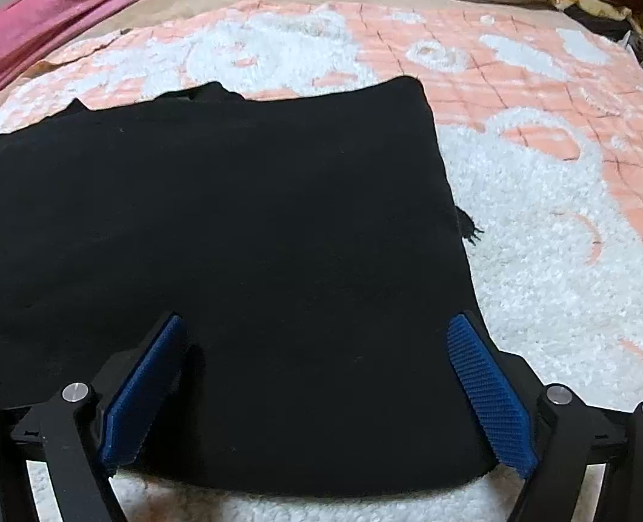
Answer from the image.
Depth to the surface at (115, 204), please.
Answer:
Estimated at 0.171 metres.
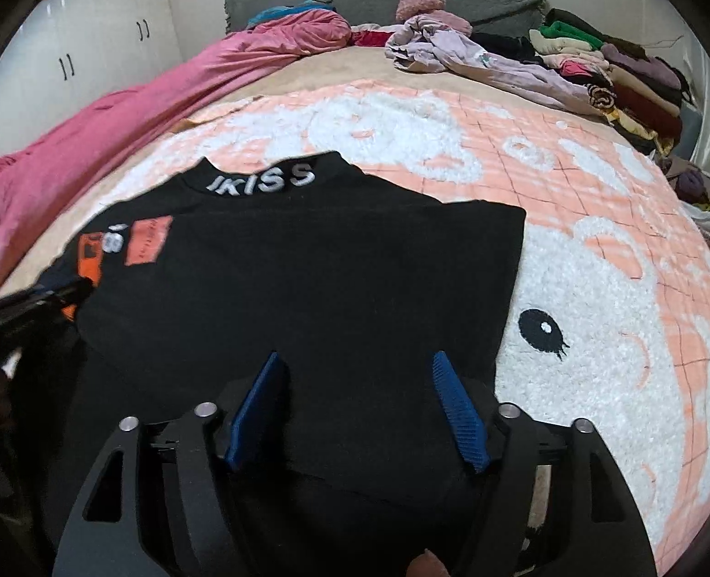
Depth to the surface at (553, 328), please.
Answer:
Estimated at 0.130 metres.
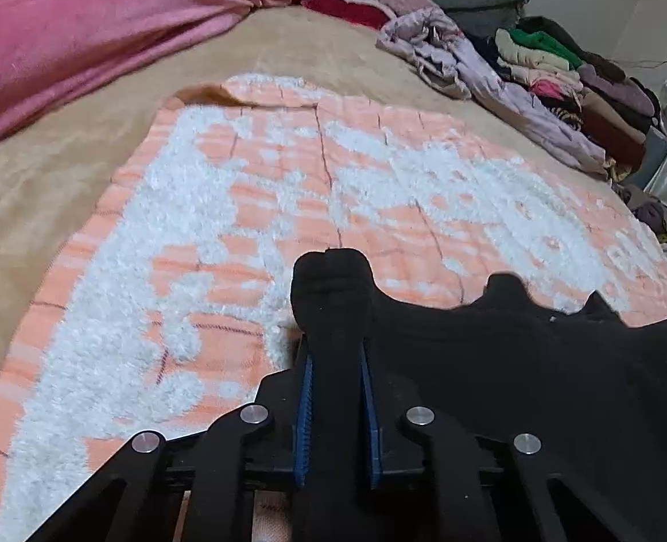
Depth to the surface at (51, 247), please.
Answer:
Estimated at 0.148 metres.
